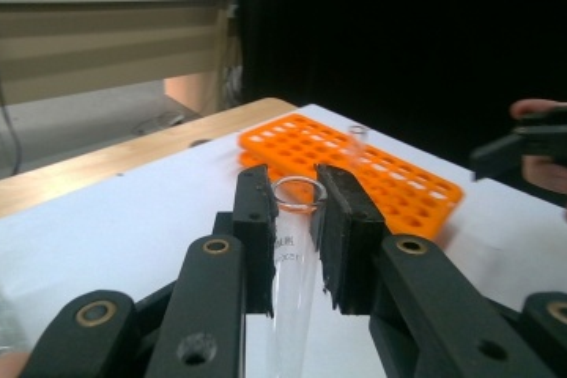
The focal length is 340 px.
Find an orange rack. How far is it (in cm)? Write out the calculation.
Position in the image: (292, 144)
Opposite edges: (249, 131), (447, 216)
Span in the image = √((447 - 249)² + (216 - 131)²) = 215 px
Physical span ≈ 24.4 cm
Distance from the camera = focal length · physical span / span in the image = 340 · 24.4 / 215 = 38.6 cm
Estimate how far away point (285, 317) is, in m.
0.10
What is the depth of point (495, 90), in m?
0.93
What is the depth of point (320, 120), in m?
0.59
